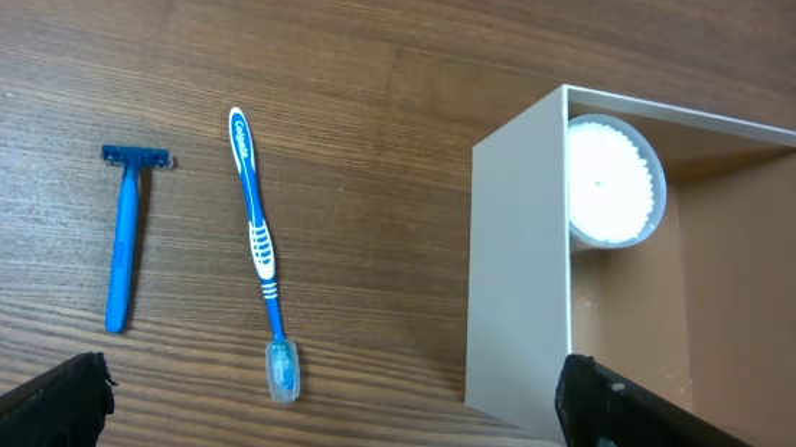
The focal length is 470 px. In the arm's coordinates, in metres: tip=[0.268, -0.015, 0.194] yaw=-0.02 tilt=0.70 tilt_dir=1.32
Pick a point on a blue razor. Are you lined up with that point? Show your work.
Blue razor: at (137, 159)
Spot straight below the gripper: (270, 338)
Gap right in the image ≈ -0.087 m
Gap up in the image ≈ 0.106 m
Image right, in the arm's axes = (cos(yaw), sin(yaw)) = (cos(-0.02), sin(-0.02)) = (1.000, -0.020)
Image up, in the arm's axes = (-sin(yaw), cos(yaw)) = (0.020, 1.000)
Move = gap right × image right + gap up × image up = -0.087 × (1.000, -0.020) + 0.106 × (0.020, 1.000) = (-0.085, 0.108) m
New position = tip + move = (0.268, -0.015) + (-0.085, 0.108) = (0.183, 0.093) m
Distance to move = √((-0.085)² + 0.108²) = 0.137 m
Lined up (within 0.02 m)? 0.137 ≥ 0.02, so no
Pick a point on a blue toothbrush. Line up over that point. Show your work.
Blue toothbrush: at (281, 355)
Spot straight below the gripper: (270, 338)
Gap right in the image ≈ 0.006 m
Gap up in the image ≈ -0.010 m
Image right, in the arm's axes = (cos(yaw), sin(yaw)) = (cos(-0.02), sin(-0.02)) = (1.000, -0.020)
Image up, in the arm's axes = (-sin(yaw), cos(yaw)) = (0.020, 1.000)
Move = gap right × image right + gap up × image up = 0.006 × (1.000, -0.020) + (-0.010) × (0.020, 1.000) = (0.006, -0.010) m
New position = tip + move = (0.268, -0.015) + (0.006, -0.010) = (0.274, -0.025) m
Distance to move = √(0.006² + (-0.010)²) = 0.012 m
Already lined up (within 0.02 m)? 0.012 < 0.02, so yes
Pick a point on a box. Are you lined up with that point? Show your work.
Box: at (672, 306)
Spot straight below the gripper: (270, 338)
Gap right in the image ≈ 0.306 m
Gap up in the image ≈ 0.023 m
Image right, in the arm's axes = (cos(yaw), sin(yaw)) = (cos(-0.02), sin(-0.02)) = (1.000, -0.020)
Image up, in the arm's axes = (-sin(yaw), cos(yaw)) = (0.020, 1.000)
Move = gap right × image right + gap up × image up = 0.306 × (1.000, -0.020) + 0.023 × (0.020, 1.000) = (0.306, 0.017) m
New position = tip + move = (0.268, -0.015) + (0.306, 0.017) = (0.574, 0.002) m
Distance to move = √(0.306² + 0.017²) = 0.306 m
Lined up (within 0.02 m)? 0.306 ≥ 0.02, so no
